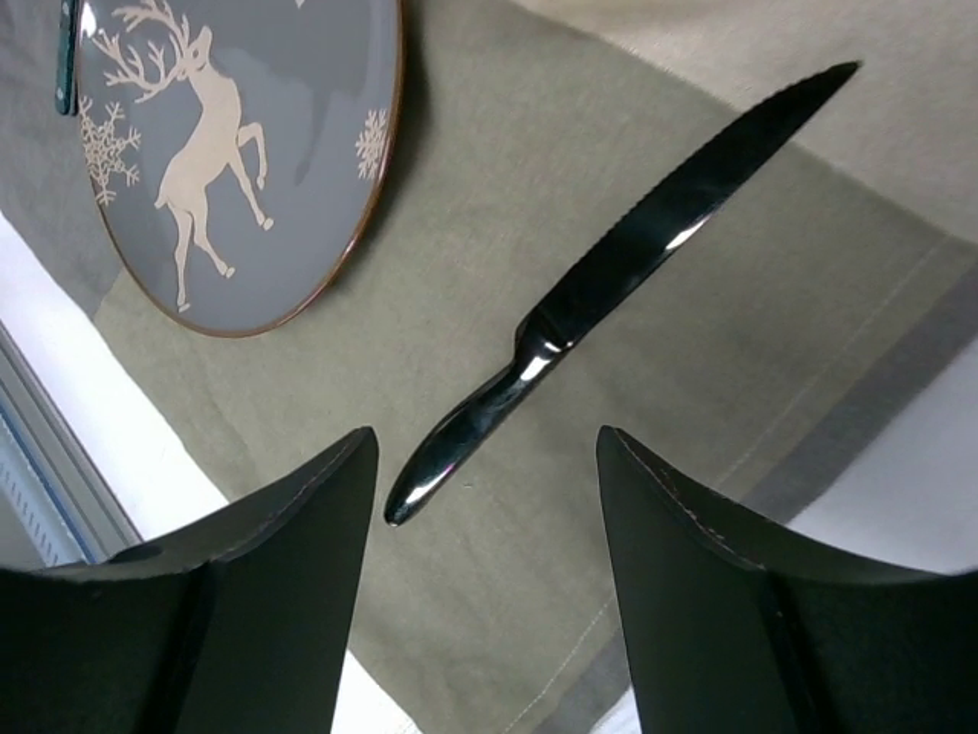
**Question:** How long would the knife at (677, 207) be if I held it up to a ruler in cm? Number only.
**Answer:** 20.0

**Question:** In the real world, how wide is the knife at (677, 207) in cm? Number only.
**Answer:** 1.9

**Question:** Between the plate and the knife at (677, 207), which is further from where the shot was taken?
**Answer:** plate

